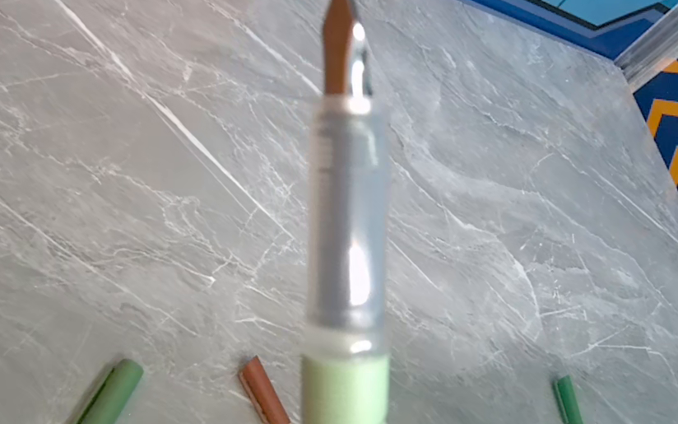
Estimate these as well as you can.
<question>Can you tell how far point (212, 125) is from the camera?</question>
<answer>About 40.1 cm</answer>
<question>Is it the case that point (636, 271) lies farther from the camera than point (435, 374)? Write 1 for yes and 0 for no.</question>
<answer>1</answer>
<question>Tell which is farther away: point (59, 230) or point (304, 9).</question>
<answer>Point (304, 9)</answer>
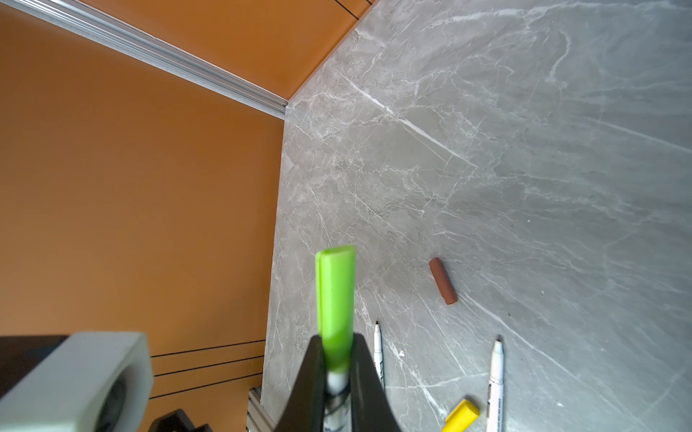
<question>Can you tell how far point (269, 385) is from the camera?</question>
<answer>About 51.9 cm</answer>
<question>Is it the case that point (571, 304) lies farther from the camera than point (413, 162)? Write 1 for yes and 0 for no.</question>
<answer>0</answer>
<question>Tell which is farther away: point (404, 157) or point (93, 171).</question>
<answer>Point (93, 171)</answer>
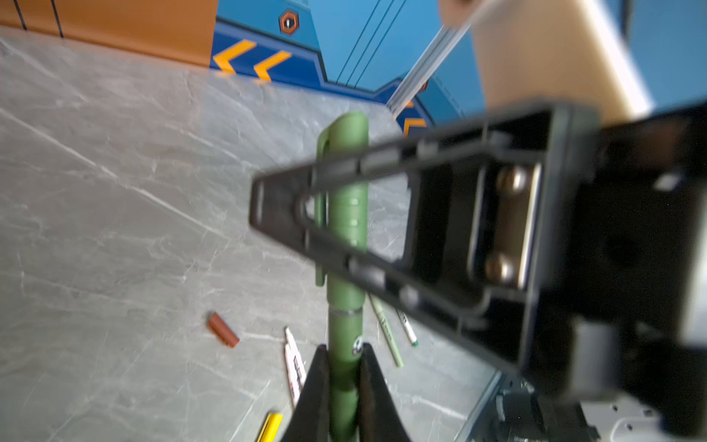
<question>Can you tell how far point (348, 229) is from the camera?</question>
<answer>About 7.4 cm</answer>
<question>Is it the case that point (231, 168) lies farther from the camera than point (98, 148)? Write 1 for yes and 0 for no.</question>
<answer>1</answer>
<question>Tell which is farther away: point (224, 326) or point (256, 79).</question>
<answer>Point (256, 79)</answer>
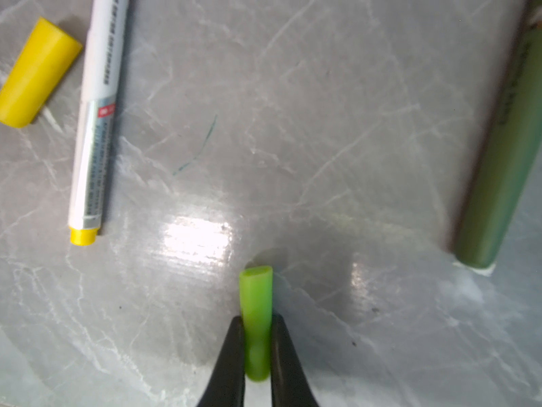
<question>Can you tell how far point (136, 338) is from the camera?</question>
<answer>About 10.5 cm</answer>
